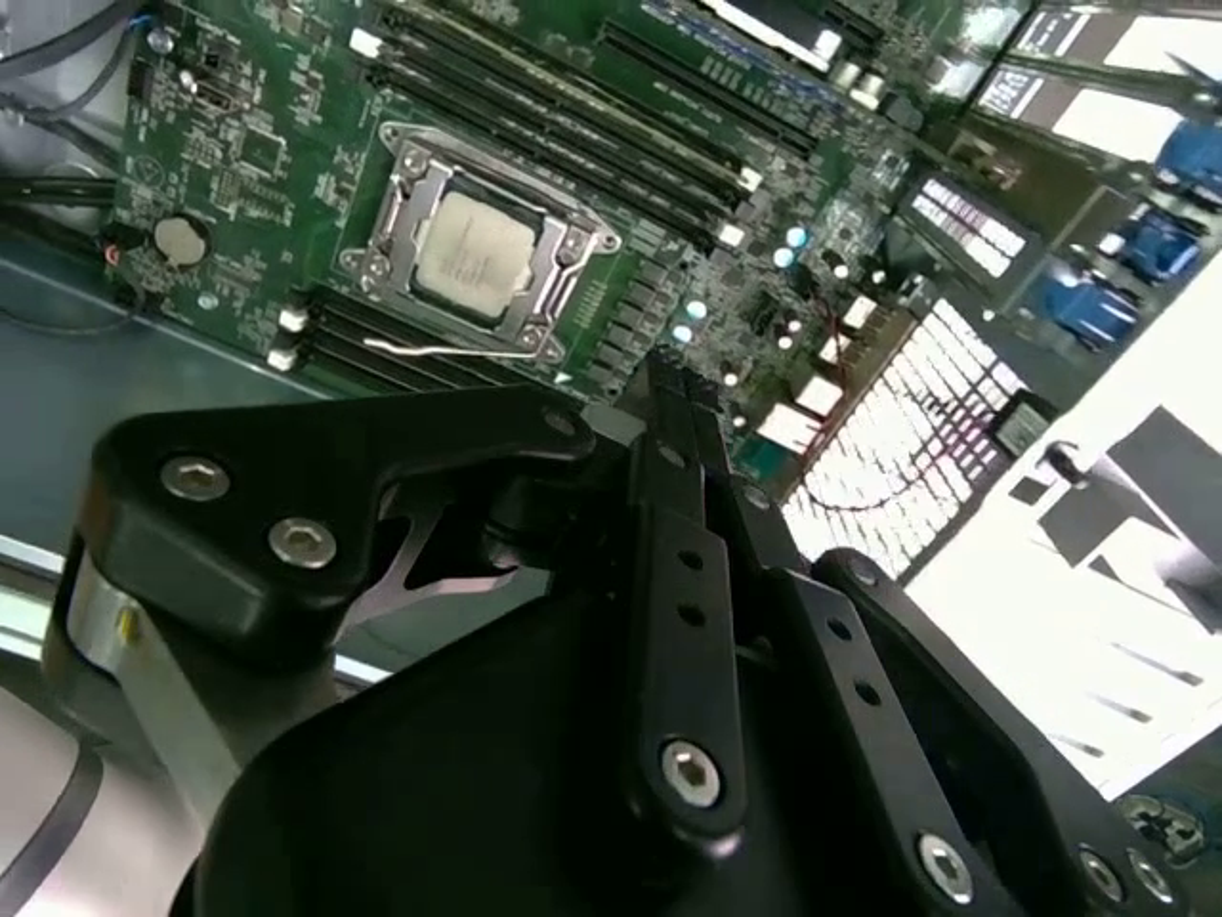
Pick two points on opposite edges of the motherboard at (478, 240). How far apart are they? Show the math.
Physical size ≈ 31.3 cm
Edges: (117, 240), (881, 240)
Apparent size = 881 - 117 = 764 px
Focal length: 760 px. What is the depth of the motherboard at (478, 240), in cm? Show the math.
Depth = focal length * physical size / apparent size = 760 * 31.3 / 764 = 31.1 cm
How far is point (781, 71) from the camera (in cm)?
27.6
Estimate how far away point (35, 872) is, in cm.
32.0
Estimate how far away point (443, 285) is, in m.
0.315
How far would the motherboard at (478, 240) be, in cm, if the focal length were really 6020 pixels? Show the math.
Depth = focal length * physical size / apparent size = 6020 * 31.3 / 764 = 246.6 cm
